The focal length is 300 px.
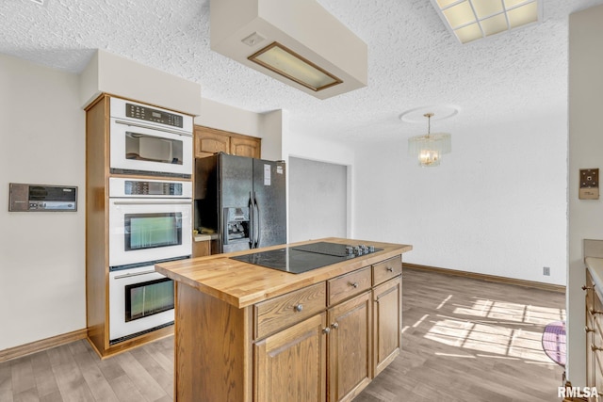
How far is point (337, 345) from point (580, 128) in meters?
1.95

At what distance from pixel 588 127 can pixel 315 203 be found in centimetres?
424

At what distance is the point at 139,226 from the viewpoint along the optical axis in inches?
102

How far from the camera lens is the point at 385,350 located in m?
2.05

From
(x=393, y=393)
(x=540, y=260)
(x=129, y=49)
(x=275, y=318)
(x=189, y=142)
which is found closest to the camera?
(x=275, y=318)

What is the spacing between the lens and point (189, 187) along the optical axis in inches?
115

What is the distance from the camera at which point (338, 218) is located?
6.31 meters

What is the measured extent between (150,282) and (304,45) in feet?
7.65

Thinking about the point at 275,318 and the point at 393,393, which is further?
the point at 393,393

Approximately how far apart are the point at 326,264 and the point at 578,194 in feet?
5.29

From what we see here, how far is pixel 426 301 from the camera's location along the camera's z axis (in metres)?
3.67

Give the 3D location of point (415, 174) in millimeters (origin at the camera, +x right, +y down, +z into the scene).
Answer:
(2131, -491, 5492)

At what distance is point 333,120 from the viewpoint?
4336 millimetres

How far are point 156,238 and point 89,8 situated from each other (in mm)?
1771

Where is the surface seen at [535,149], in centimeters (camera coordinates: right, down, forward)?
(340, -75, 429)

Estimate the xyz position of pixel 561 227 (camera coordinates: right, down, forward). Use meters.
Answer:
(3.63, 0.37, 4.12)

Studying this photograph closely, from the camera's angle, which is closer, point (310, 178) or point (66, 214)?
point (66, 214)

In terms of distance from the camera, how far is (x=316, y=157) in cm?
539

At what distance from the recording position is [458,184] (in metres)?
5.00

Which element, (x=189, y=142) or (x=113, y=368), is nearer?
(x=113, y=368)

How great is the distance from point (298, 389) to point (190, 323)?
60 cm

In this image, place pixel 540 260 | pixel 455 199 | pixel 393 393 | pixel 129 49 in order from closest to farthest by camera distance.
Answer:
pixel 393 393 → pixel 129 49 → pixel 540 260 → pixel 455 199

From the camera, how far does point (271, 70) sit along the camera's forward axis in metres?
1.88
